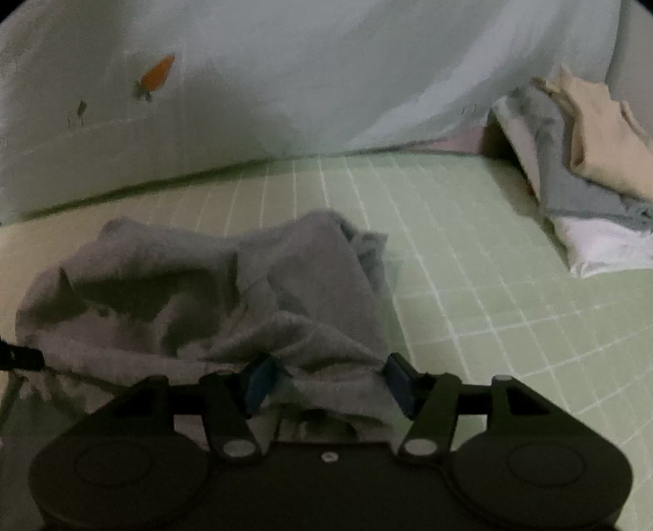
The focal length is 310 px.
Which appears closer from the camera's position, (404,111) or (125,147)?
(125,147)

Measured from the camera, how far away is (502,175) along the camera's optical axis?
0.44m

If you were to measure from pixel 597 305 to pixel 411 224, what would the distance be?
233 mm

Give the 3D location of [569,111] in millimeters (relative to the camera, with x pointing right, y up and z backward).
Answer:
(330, 220, -291)

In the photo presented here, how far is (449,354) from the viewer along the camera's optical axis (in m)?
0.21

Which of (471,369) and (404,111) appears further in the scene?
(404,111)

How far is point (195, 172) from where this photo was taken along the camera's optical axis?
0.39 m

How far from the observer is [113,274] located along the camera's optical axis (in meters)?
0.15

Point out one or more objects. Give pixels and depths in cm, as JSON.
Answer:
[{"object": "garment", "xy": [226, 285], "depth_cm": 16.9}]

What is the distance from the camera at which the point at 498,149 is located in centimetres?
49.2

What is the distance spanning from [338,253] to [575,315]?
0.25 m

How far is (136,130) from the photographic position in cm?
31.4

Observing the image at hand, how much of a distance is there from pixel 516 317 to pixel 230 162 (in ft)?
1.26

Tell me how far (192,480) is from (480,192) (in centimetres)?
44.7

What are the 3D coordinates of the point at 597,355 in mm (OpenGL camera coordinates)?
(248, -77, -195)

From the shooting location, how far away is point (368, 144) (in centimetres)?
44.6

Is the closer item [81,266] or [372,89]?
[81,266]

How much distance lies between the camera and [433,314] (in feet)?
0.78
